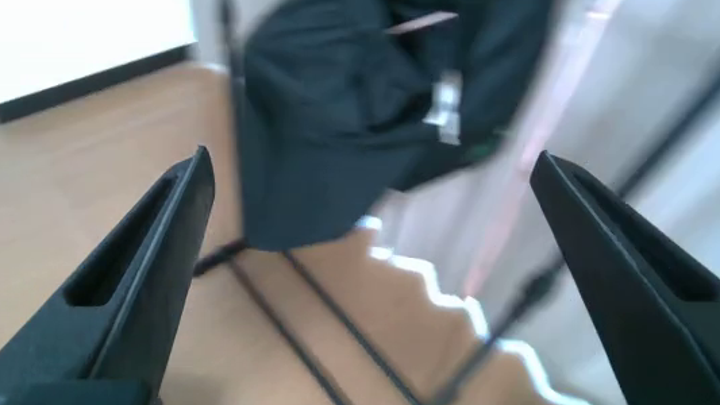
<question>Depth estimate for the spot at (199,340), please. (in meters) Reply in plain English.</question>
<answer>From where the picture was taken, the spot at (199,340) is about 1.256 m away.</answer>
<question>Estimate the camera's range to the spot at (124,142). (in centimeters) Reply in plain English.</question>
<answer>Relative to the camera, the spot at (124,142) sits at a depth of 171.1 cm.</answer>
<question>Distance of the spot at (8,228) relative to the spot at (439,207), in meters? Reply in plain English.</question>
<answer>The distance separating the spot at (439,207) and the spot at (8,228) is roughly 1.416 m.</answer>
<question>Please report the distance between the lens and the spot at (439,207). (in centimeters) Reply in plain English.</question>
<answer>Measured from the camera, the spot at (439,207) is 128.3 cm away.</answer>
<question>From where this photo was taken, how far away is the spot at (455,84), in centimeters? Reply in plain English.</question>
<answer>The distance from the camera to the spot at (455,84) is 63.0 cm.</answer>
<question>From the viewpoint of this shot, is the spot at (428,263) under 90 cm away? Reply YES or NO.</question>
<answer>NO</answer>
